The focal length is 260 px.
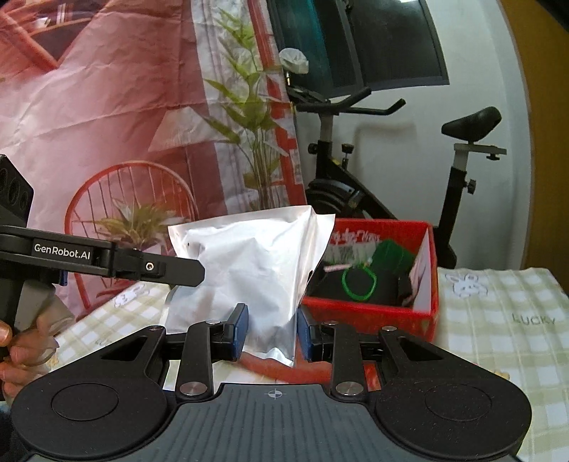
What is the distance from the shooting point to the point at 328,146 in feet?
3.594

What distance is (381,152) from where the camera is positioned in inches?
46.95

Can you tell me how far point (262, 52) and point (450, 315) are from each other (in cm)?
108.4

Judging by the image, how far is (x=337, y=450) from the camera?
3.7cm

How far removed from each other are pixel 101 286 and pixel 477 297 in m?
0.868

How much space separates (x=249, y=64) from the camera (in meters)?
0.832

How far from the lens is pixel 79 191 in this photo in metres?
0.542

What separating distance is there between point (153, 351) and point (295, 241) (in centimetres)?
10.9

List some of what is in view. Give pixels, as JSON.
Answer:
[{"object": "checked cloth", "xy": [498, 320]}]

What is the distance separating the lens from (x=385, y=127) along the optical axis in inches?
44.40

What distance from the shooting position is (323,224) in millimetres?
172

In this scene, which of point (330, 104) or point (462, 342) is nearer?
point (462, 342)

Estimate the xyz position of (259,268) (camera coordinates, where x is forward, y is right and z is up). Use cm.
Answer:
(16.1, -0.8, -1.2)

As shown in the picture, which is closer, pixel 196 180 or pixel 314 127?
pixel 196 180

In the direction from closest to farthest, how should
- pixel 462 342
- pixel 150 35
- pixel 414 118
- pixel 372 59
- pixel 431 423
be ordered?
pixel 431 423 < pixel 462 342 < pixel 150 35 < pixel 414 118 < pixel 372 59

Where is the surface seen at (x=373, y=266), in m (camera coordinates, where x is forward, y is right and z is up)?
(0.357, 0.143, -0.026)

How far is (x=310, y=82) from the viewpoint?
4.759ft

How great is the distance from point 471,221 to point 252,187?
1004 mm
